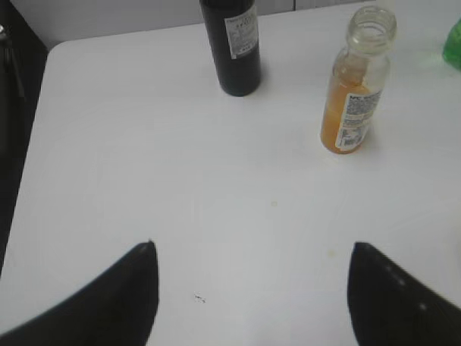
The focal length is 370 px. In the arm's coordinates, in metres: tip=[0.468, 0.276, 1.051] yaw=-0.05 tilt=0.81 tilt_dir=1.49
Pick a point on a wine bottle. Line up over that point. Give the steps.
Wine bottle: pixel (231, 19)
Spot straight below the gripper: (238, 326)
Offset right in the image ≈ -0.013 m
Offset up in the image ≈ 0.286 m
Image right, in the arm's axes = (cos(yaw), sin(yaw)) = (cos(-0.05), sin(-0.05)) = (0.999, -0.050)
Image up, in the arm's axes = (-sin(yaw), cos(yaw)) = (0.050, 0.999)
Move = offset right × image right + offset up × image up = -0.013 × (0.999, -0.050) + 0.286 × (0.050, 0.999) = (0.001, 0.286) m
Goal = tip + move = (0.468, 0.276) + (0.001, 0.286) = (0.469, 0.562) m
Distance to move = √(0.001² + 0.286²) = 0.286 m
Lined up already (within 0.02 m)? 0.286 ≥ 0.02, so no
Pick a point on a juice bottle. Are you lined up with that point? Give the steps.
Juice bottle: pixel (361, 66)
Spot straight below the gripper: (238, 326)
Offset right in the image ≈ 0.097 m
Offset up in the image ≈ 0.194 m
Image right, in the arm's axes = (cos(yaw), sin(yaw)) = (cos(-0.05), sin(-0.05)) = (0.999, -0.050)
Image up, in the arm's axes = (-sin(yaw), cos(yaw)) = (0.050, 0.999)
Move = offset right × image right + offset up × image up = 0.097 × (0.999, -0.050) + 0.194 × (0.050, 0.999) = (0.107, 0.189) m
Goal = tip + move = (0.468, 0.276) + (0.107, 0.189) = (0.575, 0.465) m
Distance to move = √(0.107² + 0.189²) = 0.217 m
Lined up (within 0.02 m)? 0.217 ≥ 0.02, so no
